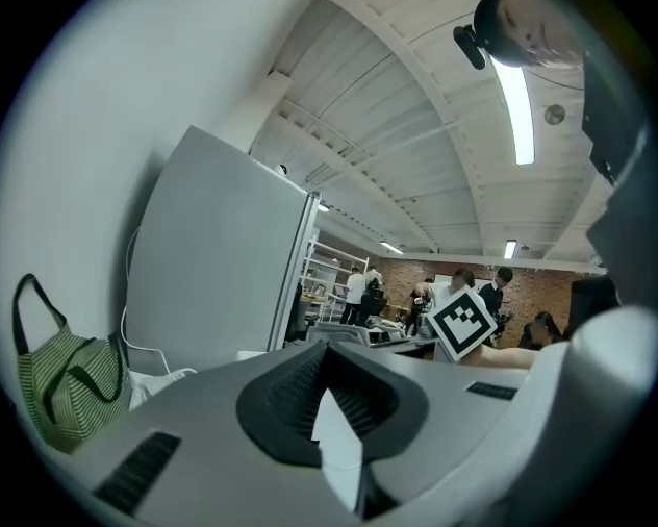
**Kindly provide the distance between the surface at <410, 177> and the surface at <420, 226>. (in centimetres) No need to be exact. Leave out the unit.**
216

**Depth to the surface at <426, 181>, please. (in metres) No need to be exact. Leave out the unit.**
2.40

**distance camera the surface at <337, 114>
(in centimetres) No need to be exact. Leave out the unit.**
159

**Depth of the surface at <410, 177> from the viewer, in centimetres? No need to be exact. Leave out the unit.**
245

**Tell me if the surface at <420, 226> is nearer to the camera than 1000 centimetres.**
yes

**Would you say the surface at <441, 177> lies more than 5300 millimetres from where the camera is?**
no

